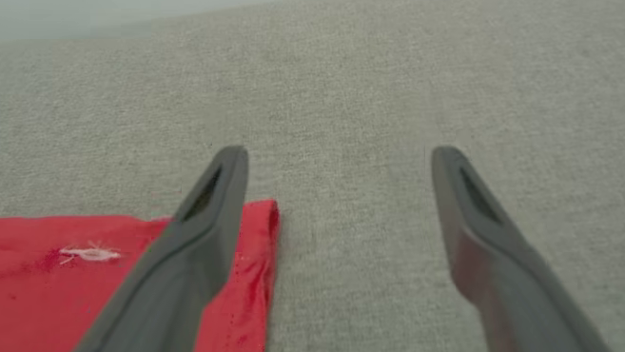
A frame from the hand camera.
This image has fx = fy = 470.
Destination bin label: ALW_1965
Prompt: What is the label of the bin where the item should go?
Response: The item should go in the bin labelled ALW_1965.

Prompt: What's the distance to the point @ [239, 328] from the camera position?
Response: about 0.169 m

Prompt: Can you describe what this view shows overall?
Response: Two grey gripper fingers reach in from the bottom of the view over a plain grey textured surface. A piece of red fabric with a small pale, frayed patch lies at the lower left, partly behind one of the fingers.

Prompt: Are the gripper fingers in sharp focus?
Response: No, they look blurry.

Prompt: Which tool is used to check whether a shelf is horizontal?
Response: A spirit level.

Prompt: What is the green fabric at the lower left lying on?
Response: The fabric is red, not green, and it lies on a grey textured surface.

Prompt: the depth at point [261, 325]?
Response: about 0.168 m

